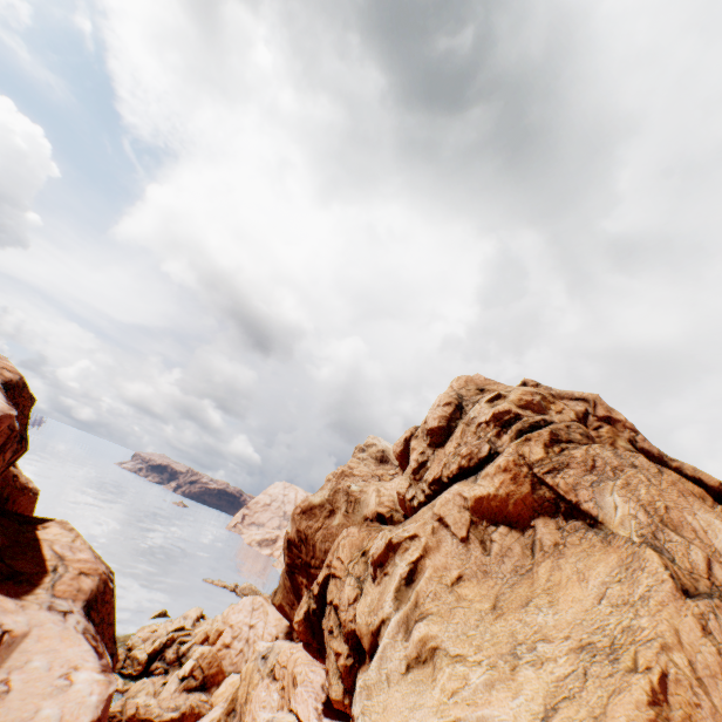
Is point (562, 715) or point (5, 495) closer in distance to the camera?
point (562, 715)

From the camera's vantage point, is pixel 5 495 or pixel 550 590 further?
pixel 5 495

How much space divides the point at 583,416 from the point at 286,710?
100 feet

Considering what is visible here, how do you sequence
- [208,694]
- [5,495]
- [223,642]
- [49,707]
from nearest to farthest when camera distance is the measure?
[49,707] → [5,495] → [208,694] → [223,642]

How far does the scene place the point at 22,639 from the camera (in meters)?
16.5

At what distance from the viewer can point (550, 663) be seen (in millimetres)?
13972

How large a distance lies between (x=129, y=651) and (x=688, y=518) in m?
52.1

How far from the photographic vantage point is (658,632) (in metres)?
14.1

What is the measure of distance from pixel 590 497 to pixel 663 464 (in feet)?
40.8

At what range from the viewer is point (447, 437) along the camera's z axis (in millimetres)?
25599

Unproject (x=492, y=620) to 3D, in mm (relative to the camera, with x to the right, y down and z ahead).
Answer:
(5550, 10964, 15927)

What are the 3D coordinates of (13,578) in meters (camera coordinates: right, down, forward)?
(-17.43, 10.99, 18.81)

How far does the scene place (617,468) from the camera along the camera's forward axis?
71.1 feet

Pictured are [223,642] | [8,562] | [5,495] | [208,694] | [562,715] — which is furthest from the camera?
[223,642]

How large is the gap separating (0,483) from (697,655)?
140ft

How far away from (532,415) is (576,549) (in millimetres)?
8376

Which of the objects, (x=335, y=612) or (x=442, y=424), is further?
(x=442, y=424)

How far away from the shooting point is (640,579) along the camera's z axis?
631 inches

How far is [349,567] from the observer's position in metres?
21.9

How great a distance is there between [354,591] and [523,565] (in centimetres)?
888

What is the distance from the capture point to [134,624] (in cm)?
5263

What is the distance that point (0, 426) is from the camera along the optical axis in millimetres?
20547

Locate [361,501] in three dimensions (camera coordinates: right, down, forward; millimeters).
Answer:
(81, 12819, 34122)
